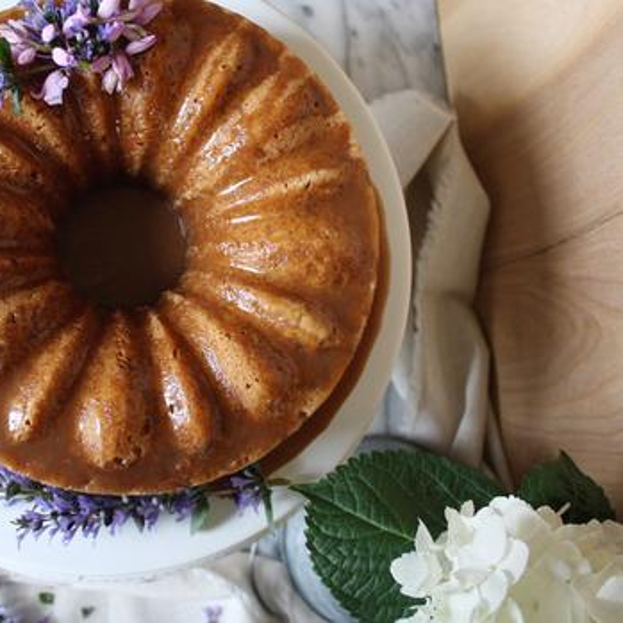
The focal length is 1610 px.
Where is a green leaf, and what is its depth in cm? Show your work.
Pixel: (382, 522)
Edge pixels: (323, 582), (445, 459)
Apparent span = sqrt((445 - 323)^2 + (582 - 459)^2) = 173 px
Real span: about 8.2 cm
Depth = focal length * real span / apparent span = 1610 * 8.2 / 173 = 76.3 cm
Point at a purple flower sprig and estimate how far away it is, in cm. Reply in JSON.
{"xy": [86, 507], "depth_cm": 76.1}
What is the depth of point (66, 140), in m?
0.779
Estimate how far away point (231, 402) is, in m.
0.760
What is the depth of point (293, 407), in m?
0.756
